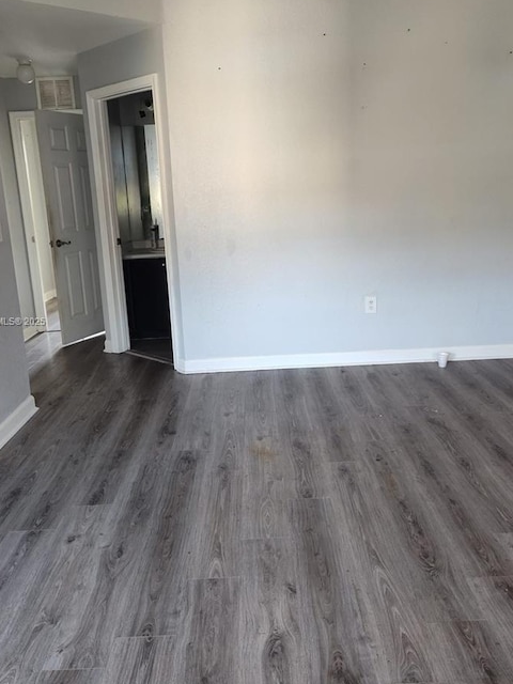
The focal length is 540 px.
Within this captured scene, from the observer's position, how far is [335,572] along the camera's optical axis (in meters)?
1.85

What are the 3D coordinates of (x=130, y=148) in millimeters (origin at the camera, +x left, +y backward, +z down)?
(1314, -5528, -2032)

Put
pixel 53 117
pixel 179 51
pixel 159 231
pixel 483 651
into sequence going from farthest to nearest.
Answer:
pixel 159 231 → pixel 53 117 → pixel 179 51 → pixel 483 651

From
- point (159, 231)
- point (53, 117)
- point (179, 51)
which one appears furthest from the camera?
point (159, 231)

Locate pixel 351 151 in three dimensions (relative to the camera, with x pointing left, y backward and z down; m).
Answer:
(-0.63, -3.57, -1.28)

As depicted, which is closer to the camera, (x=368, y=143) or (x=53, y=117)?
(x=368, y=143)

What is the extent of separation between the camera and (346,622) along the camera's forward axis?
164 cm

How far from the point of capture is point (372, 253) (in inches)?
148

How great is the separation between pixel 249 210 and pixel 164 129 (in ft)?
2.56

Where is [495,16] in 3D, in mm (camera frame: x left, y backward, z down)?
(-1535, -3402, -2093)

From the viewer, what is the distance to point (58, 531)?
84.2 inches

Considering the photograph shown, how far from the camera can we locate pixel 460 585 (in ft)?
5.84

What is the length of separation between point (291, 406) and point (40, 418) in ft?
4.96

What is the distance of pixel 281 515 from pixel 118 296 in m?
2.74

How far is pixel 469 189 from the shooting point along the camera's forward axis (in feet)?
12.0

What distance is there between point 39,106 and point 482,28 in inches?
149

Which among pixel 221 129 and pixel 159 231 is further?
pixel 159 231

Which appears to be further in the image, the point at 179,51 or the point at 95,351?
the point at 95,351

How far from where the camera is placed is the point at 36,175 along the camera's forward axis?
19.1ft

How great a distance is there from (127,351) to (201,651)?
10.5 feet

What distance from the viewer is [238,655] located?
5.07 feet

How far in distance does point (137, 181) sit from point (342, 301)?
2.97 metres

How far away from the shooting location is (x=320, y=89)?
347 cm
